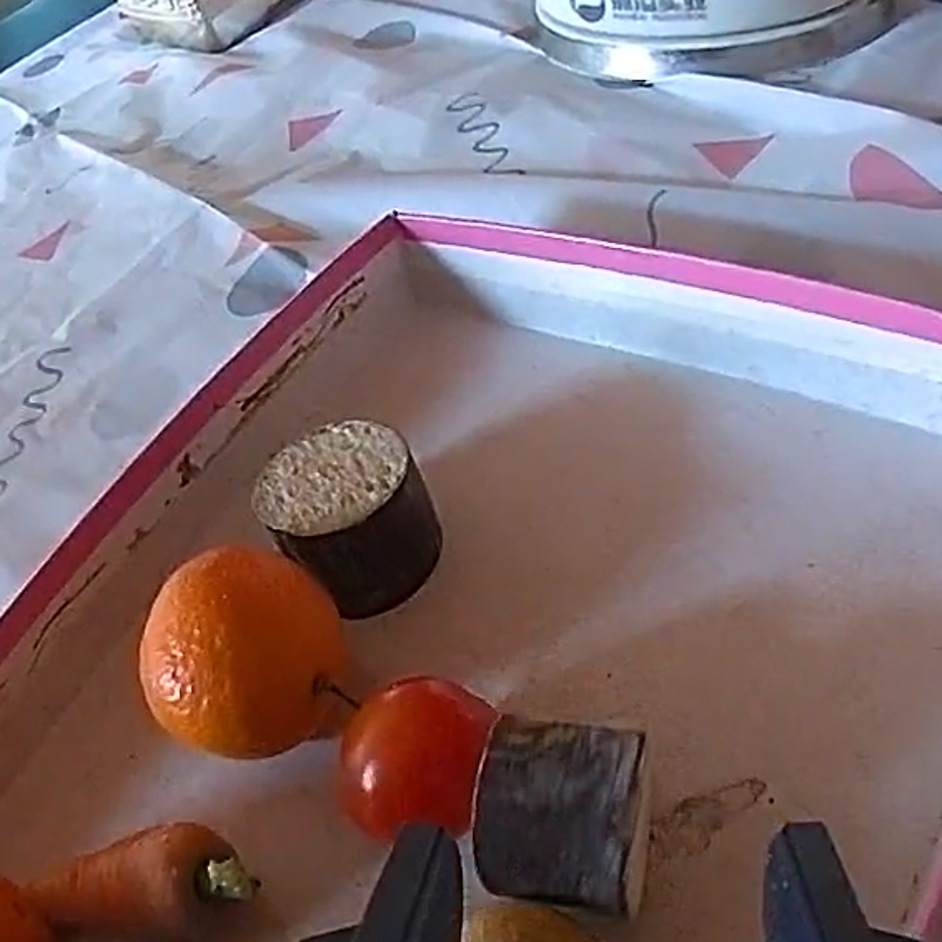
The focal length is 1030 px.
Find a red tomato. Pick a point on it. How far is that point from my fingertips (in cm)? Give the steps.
Where the fingertips would meet: pixel (616, 859), depth ≈ 12.9 cm
Red tomato: pixel (411, 756), depth ≈ 16.6 cm
Ahead = object depth - fingertip depth = 16.6 - 12.9 = 3.7 cm
Right of the fingertips ≈ -3.4 cm
Down from the fingertips ≈ -0.7 cm
Straight-line distance = √(ahead² + right² + down²) = √(3.7² + (-3.4)² + (-0.7)²) = 5.1 cm
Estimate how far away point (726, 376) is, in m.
0.24
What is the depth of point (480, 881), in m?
0.17
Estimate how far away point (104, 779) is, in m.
0.20
